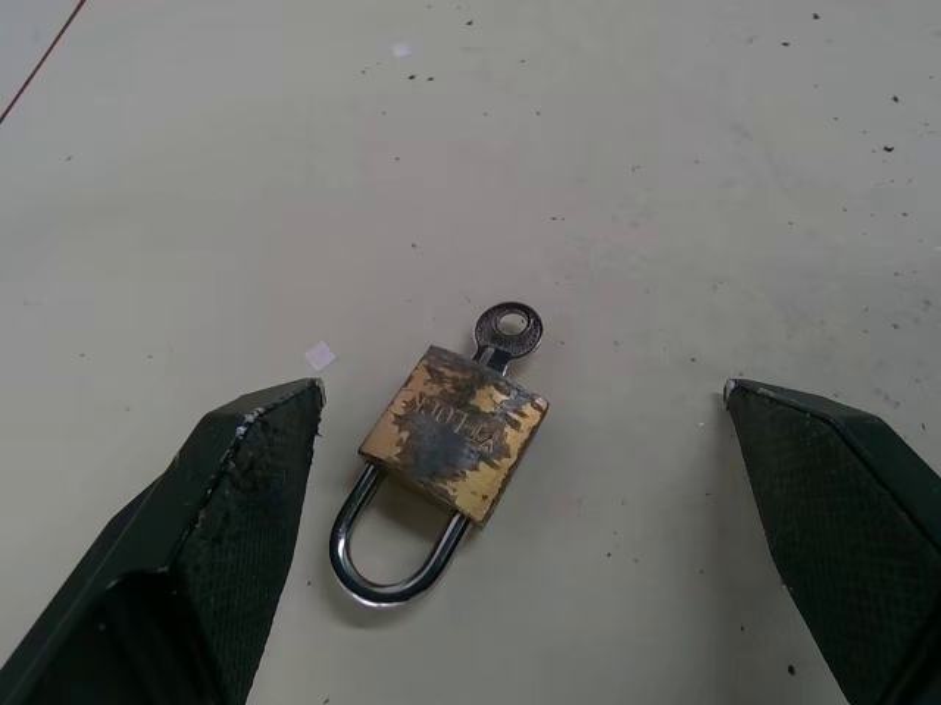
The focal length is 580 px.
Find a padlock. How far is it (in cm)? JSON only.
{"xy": [452, 436], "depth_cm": 9.5}
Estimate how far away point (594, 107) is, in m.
0.139
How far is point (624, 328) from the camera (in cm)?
11.4
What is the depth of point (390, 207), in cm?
13.4
